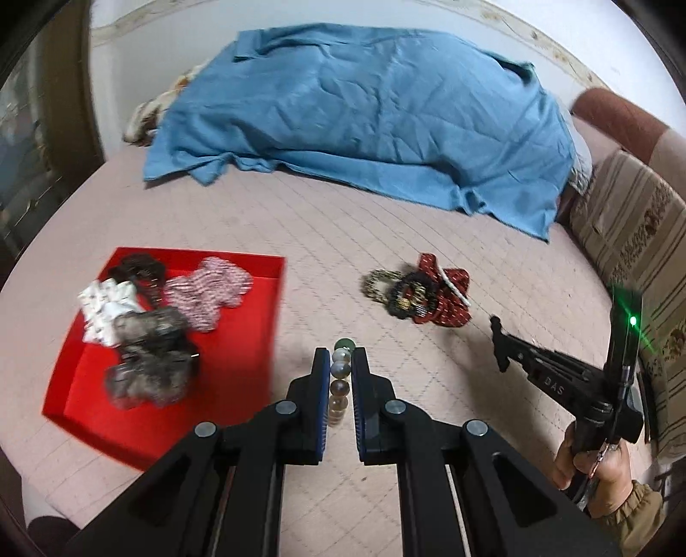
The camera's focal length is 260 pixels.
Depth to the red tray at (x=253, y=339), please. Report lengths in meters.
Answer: 0.243 metres
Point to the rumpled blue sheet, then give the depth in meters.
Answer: (x=365, y=116), 0.414 metres
